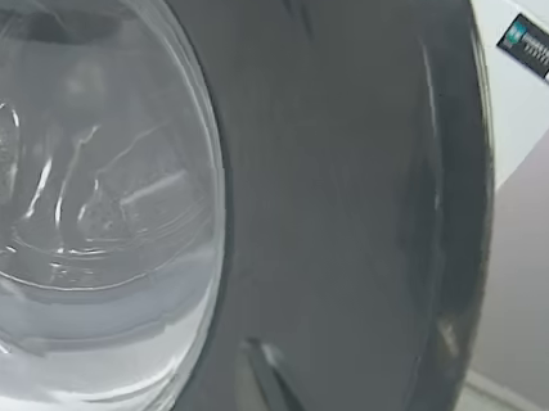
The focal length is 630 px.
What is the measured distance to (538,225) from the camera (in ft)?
5.434

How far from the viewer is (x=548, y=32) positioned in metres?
0.484

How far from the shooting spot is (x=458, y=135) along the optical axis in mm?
198

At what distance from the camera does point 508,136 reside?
499mm

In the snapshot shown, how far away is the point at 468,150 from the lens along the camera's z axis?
0.197m

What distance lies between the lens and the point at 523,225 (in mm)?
1651

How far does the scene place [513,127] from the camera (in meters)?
0.498
